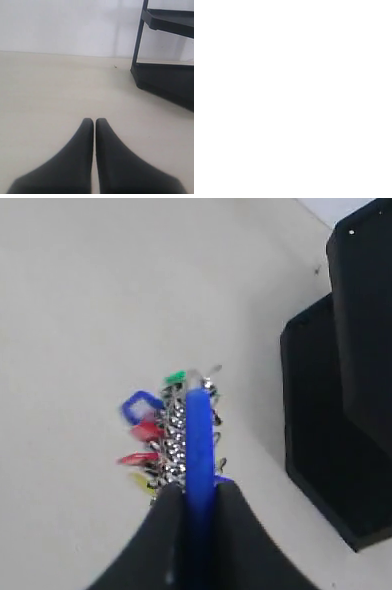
Tell me how far into the scene the point at (380,331) sits, measured from the camera. Tell me briefly.
Answer: Approximately 39.9 cm.
Please estimate how far the point at (64,264) lies from the tags at (154,437). Tell me briefly.
Answer: Looks like 26.1 cm.
Which is closer: the tags at (154,437), the point at (304,226)? Answer in a sentence.
Answer: The tags at (154,437) are closer to the camera.
How far off is the point at (25,381) from whoever took this picture? Tell me briefly.
Answer: 53.8 cm from the camera.
camera to the point at (64,264) distance pls
Tell me briefly.
Answer: Around 62.1 cm.
What's the distance between the point at (120,313) and the point at (380,331)? Answer in a sentence.
Answer: It comes to 31.2 cm.
